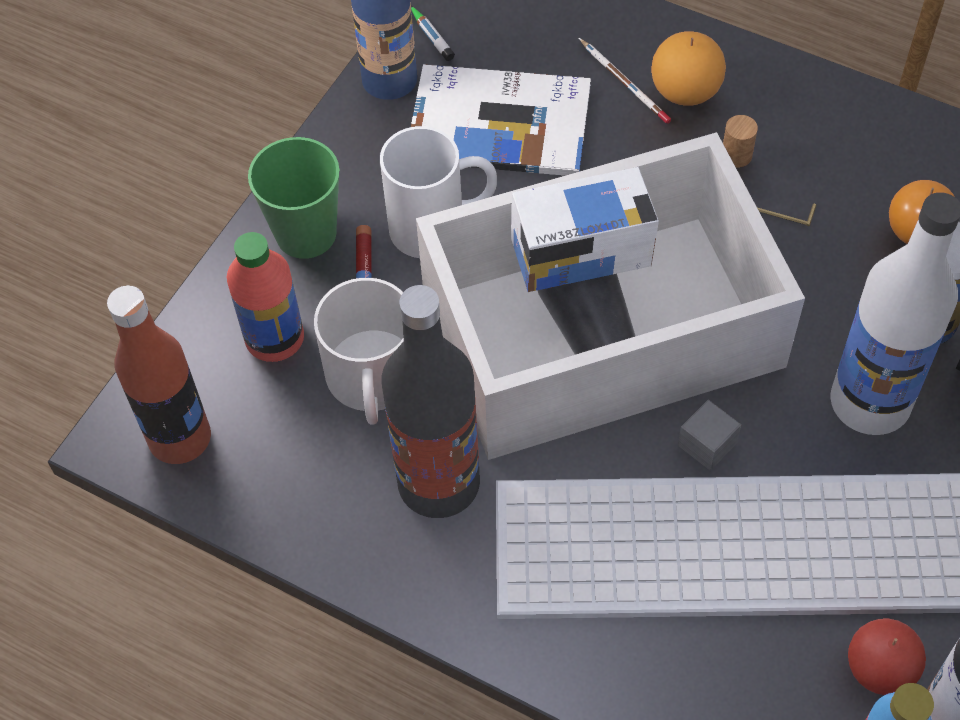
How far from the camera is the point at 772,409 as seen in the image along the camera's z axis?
1.491 metres

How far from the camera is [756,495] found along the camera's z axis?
1.427 metres

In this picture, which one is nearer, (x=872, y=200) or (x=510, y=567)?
(x=510, y=567)

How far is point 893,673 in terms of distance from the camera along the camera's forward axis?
130.3 cm

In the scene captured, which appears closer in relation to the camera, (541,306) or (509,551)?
(509,551)

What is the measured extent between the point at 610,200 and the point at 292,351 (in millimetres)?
343

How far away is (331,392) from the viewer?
151.2cm

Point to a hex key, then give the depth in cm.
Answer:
(791, 218), 160.0 cm

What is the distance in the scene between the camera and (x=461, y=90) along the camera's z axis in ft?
5.537

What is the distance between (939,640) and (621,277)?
45.8 centimetres

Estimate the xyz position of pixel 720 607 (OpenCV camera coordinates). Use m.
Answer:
(0.208, 0.214, 1.376)

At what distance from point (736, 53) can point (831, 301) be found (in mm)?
328

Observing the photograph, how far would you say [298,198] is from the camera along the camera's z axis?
1.608 metres

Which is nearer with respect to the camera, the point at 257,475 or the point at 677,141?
the point at 257,475

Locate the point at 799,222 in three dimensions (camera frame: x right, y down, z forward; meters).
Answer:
(0.321, -0.138, 1.599)

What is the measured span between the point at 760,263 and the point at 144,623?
102.1cm

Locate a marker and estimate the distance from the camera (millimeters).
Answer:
(433,35), 1729 millimeters

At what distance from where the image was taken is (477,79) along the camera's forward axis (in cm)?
169.5

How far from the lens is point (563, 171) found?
1.634 m
